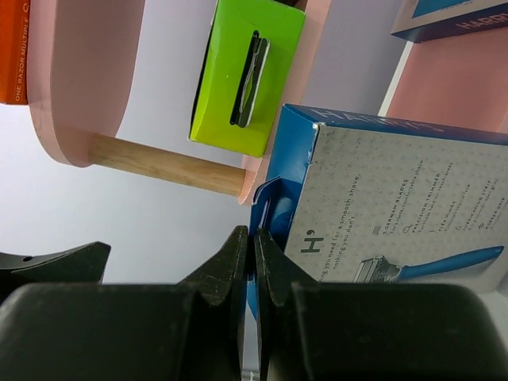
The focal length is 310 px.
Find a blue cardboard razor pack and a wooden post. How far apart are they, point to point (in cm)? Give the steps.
Blue cardboard razor pack: at (367, 198), depth: about 13.9 cm
Wooden post: at (112, 152), depth: about 29.8 cm
Difference across the image: about 19.0 cm
Depth difference = 29.8 - 13.9 = 15.9 cm
Straight-line distance = sqrt(difference across the image^2 + depth difference^2) = sqrt(19.0^2 + 15.9^2) = 24.8 cm
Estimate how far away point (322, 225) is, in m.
0.138
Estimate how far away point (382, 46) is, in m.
0.490
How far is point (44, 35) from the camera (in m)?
0.196
